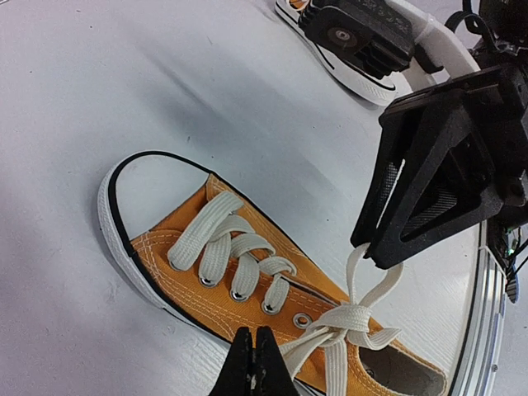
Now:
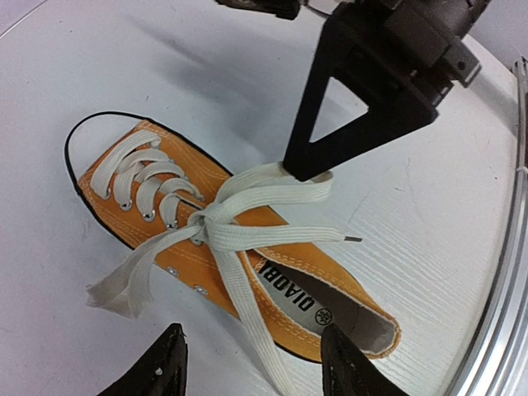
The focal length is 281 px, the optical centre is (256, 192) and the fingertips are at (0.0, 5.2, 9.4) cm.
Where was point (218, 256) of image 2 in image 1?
[329, 349]
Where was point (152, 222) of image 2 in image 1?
[244, 302]
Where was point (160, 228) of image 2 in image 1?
[253, 308]
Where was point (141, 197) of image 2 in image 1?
[240, 276]
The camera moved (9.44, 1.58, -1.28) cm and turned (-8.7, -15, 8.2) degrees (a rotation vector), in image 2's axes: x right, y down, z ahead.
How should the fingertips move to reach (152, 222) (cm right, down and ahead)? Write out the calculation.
Same point in image 1: (244, 302)
Lens distortion: small
Without the rotation = (244, 302) rotated by (8.7, 15, -8.2) degrees = (330, 253)
Parallax in x = 330 - 152 = 178 px
Pixels from centre = 330 - 256 = 74 px
Depth = (focal length × move right - pixels from centre × move ahead) / parallax = (281 × 9.44 - 74 × (-1.28)) / 178 = (2652.64 - (-94.72)) / 178 = 2747.36 / 178 = 15.4 cm
Right of the camera ≈ -6.0 cm
Down from the camera ≈ 1.7 cm
From the fingertips = (right, down, depth) - fingertips = (-6.0, 1.7, 15.4) - (0.0, 5.2, 9.4) = (-6.0, -3.5, 6.0) cm
Would the fingertips close on that exact spot? no
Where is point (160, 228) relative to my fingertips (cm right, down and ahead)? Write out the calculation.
Same point in image 1: (253, 308)
Lens distortion: small
Without the rotation = (253, 308) rotated by (8.7, 15, -8.2) degrees = (340, 258)
Parallax in x = 340 - 160 = 180 px
Pixels from centre = 340 - 256 = 84 px
Depth = (focal length × move right - pixels from centre × move ahead) / parallax = (281 × 9.44 - 84 × (-1.28)) / 180 = (2652.64 - (-107.52)) / 180 = 2760.16 / 180 = 15.3 cm
Right of the camera ≈ -5.5 cm
Down from the camera ≈ 2.0 cm
From the fingertips = (right, down, depth) - fingertips = (-5.5, 2.0, 15.3) - (0.0, 5.2, 9.4) = (-5.5, -3.2, 5.9) cm
Would the fingertips close on that exact spot? no
